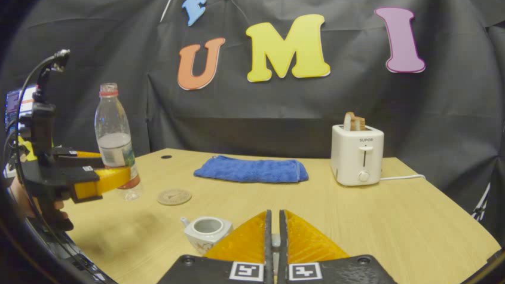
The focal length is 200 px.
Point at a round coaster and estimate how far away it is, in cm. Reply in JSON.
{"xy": [174, 197], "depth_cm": 44.5}
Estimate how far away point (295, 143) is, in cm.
83.8
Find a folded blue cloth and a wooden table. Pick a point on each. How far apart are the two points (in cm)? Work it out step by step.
Folded blue cloth: at (250, 171), depth ≈ 61.5 cm
Wooden table: at (402, 231), depth ≈ 26.8 cm
Offset across the image ≈ 32.0 cm
Depth offset = 61.5 − 26.8 = 34.7 cm
Distance = √(offset across the image² + depth offset²) = √(32.0² + 34.7²) = 47.2 cm
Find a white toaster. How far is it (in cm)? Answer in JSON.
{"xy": [358, 154], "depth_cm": 48.2}
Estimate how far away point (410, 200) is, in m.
0.373
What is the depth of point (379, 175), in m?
0.491
